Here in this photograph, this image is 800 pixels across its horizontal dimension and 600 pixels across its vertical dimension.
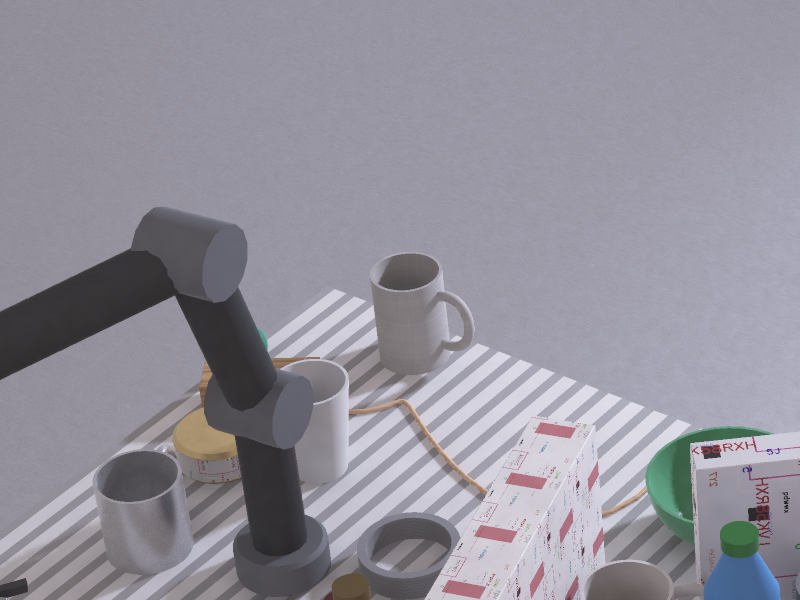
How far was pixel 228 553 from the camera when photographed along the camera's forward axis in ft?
8.458

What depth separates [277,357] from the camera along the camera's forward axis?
2.825m

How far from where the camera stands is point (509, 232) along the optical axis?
429.1 centimetres

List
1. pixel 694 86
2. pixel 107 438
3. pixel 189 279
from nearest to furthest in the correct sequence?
pixel 189 279 → pixel 107 438 → pixel 694 86

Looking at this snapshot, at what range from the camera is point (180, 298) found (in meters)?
2.317

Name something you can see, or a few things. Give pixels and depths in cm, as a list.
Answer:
- cup [326,421]: 260.4 cm
- mug [415,313]: 273.9 cm

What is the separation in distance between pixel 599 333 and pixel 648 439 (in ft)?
4.583

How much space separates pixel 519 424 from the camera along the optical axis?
2.696 metres

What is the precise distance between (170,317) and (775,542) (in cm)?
194.2

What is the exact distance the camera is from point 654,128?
4.498 metres

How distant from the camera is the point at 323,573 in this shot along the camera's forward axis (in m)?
2.527

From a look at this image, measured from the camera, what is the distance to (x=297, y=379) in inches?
95.56

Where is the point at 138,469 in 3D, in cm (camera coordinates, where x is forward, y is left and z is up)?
(259.4, 23.6, -15.3)

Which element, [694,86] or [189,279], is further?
[694,86]

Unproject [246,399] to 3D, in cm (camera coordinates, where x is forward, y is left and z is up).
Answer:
(240.7, 12.9, -8.3)

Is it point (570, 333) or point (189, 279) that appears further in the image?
point (570, 333)

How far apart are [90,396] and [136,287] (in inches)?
70.22

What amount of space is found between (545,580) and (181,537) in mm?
406
